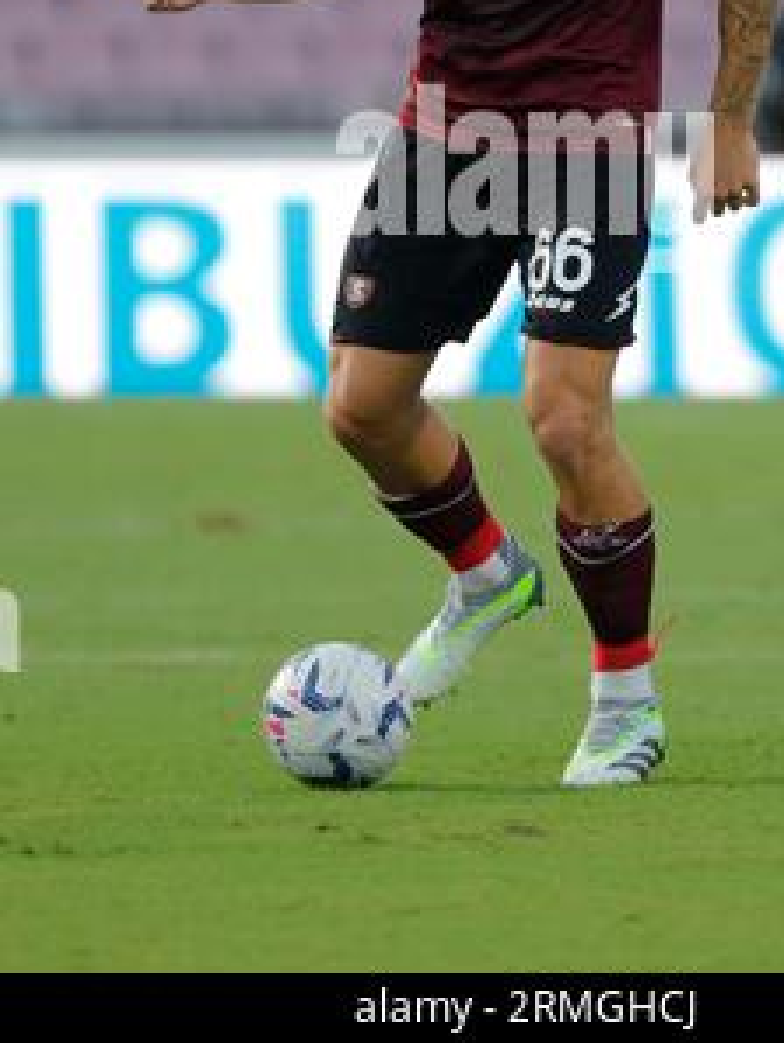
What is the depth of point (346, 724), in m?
15.258
